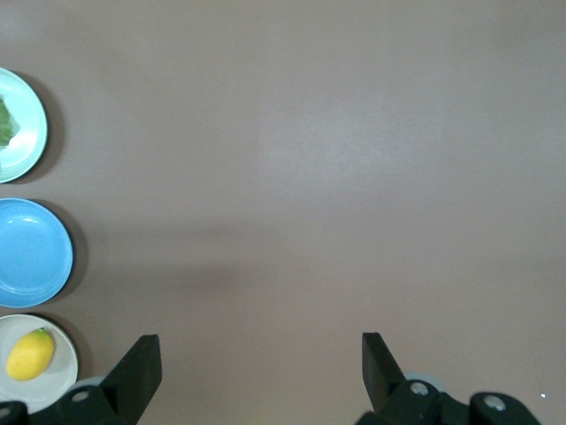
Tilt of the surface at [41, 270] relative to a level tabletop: 2°
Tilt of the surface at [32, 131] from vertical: 81°
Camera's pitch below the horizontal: 84°
